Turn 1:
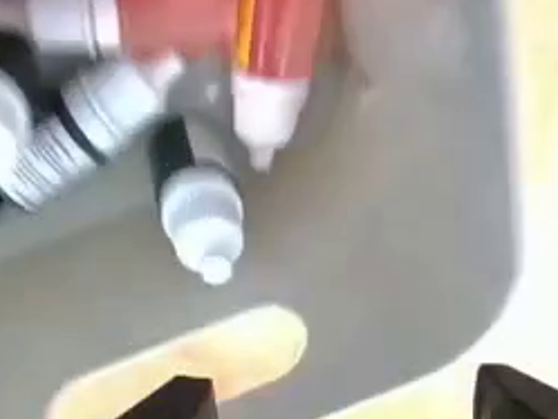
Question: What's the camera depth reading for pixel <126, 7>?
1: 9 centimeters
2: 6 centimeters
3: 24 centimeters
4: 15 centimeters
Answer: 4

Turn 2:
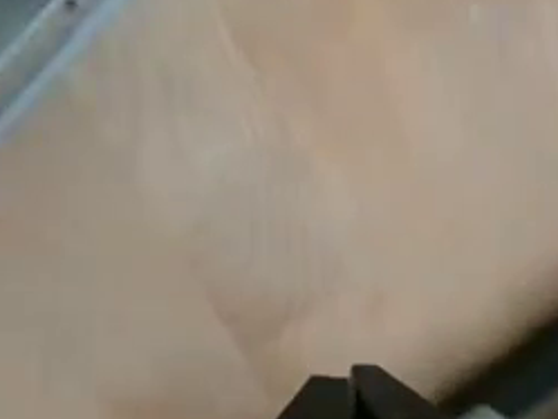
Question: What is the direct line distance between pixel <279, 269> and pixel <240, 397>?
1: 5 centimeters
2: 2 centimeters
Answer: 1

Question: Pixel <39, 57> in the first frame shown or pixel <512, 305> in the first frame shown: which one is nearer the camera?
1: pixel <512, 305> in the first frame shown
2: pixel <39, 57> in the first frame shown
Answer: 2

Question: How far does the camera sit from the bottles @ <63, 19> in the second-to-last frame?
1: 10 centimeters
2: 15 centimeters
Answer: 2

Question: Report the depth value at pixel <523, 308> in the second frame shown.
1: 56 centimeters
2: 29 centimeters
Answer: 2

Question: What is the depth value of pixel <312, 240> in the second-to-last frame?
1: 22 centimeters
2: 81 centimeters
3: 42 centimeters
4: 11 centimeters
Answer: 1

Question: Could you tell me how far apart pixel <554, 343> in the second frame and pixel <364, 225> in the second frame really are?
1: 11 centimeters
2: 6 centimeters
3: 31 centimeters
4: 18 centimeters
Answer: 1

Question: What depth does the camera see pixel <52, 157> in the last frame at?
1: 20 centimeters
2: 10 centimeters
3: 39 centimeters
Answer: 1

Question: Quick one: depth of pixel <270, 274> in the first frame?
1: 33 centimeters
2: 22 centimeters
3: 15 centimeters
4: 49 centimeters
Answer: 2

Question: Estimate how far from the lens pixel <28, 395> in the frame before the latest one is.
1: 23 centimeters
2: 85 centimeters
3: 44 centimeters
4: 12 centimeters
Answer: 1

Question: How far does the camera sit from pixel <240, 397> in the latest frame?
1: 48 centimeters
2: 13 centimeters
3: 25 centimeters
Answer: 3

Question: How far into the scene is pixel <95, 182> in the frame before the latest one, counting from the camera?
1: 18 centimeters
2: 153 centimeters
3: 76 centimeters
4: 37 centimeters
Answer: 1

